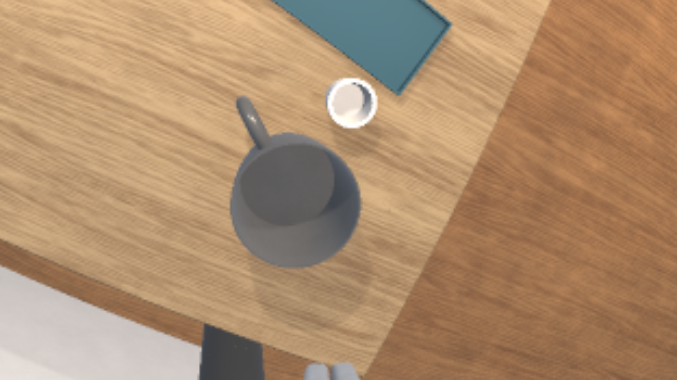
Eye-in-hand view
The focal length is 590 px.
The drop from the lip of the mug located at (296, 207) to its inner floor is 7.0 centimeters.
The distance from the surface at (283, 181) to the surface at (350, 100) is 8.0 centimeters.
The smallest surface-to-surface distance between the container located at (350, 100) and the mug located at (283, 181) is 1.8 centimeters.
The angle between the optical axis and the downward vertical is 18 deg.
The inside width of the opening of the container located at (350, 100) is 3.0 centimeters.
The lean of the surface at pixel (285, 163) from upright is 90 deg.
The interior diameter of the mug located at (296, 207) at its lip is 8.4 centimeters.
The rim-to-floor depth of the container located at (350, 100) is 2.4 centimeters.
